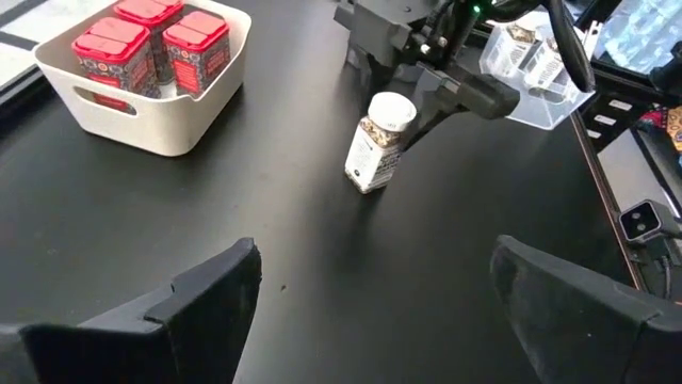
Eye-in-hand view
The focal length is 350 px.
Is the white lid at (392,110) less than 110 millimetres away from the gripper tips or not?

no

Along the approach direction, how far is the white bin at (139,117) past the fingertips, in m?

0.229 metres

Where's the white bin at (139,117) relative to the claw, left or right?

left

